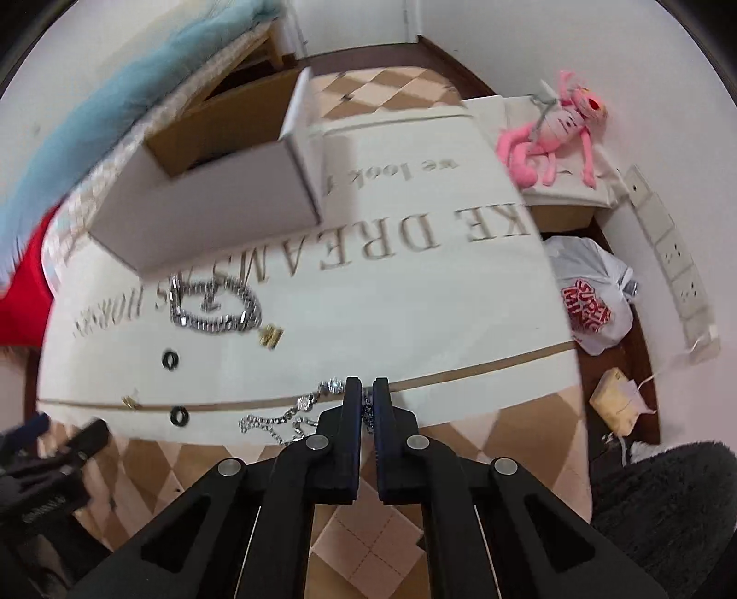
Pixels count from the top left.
more distant: the pink plush toy at pixel 558,129 or the surface at 517,252: the pink plush toy at pixel 558,129
more distant: the white plastic bag at pixel 589,295 or the surface at 140,348: the white plastic bag at pixel 589,295
more distant: the surface at 325,308 or the surface at 414,541: the surface at 325,308
more distant: the surface at 194,298 or the surface at 208,160: the surface at 208,160
true distance the surface at 389,297 to the pink plush toy at pixel 558,129: 701 millimeters
the surface at 389,297 distance to camera: 155 millimeters
